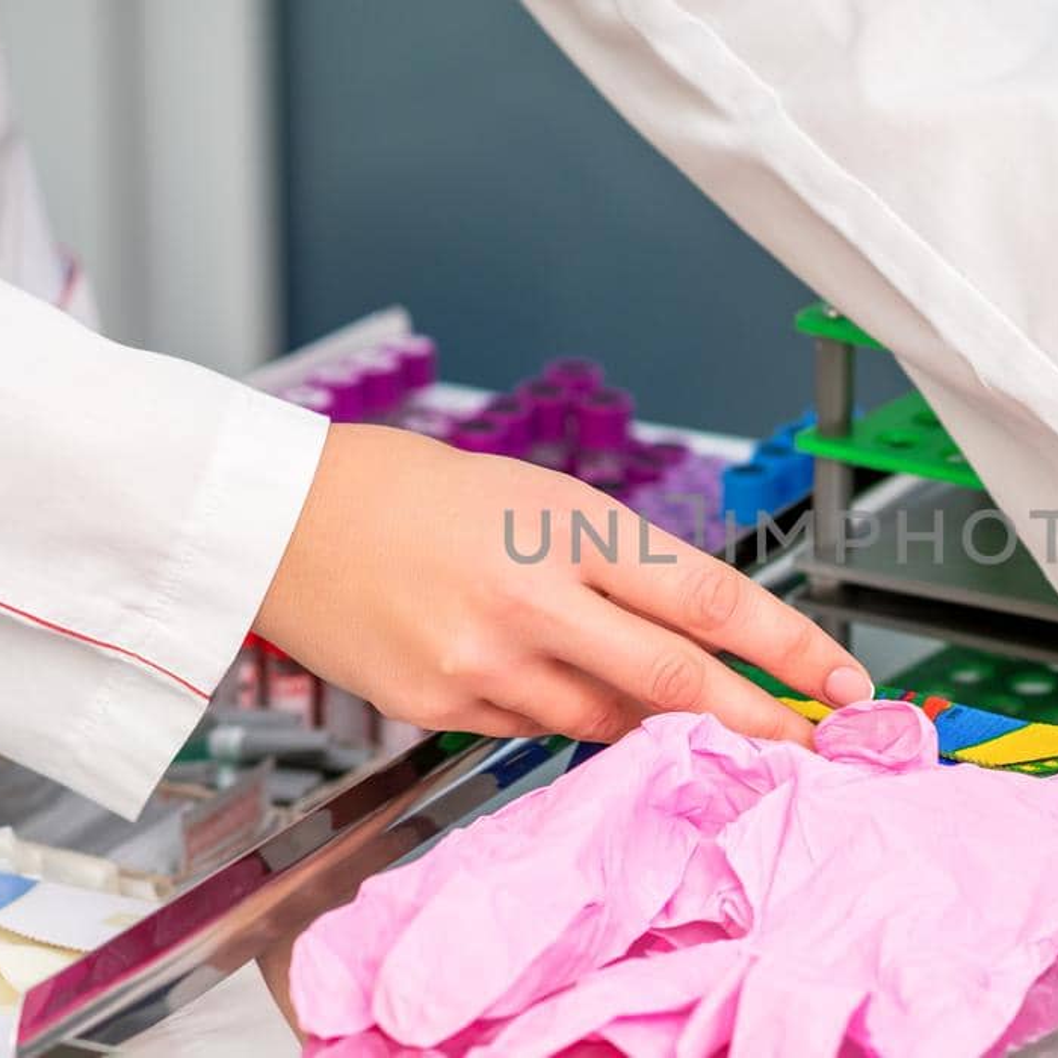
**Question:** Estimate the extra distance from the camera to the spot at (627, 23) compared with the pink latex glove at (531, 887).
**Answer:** approx. 24.5 cm

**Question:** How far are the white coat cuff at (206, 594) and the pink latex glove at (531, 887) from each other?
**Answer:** approx. 15.1 cm

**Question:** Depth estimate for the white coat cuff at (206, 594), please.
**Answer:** approx. 93.9 cm

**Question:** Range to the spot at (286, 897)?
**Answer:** approx. 91.4 cm

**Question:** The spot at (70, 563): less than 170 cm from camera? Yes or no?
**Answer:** yes

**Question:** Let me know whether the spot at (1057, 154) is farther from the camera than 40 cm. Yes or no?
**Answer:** yes

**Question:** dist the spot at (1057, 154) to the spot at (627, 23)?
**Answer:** approx. 15.3 cm

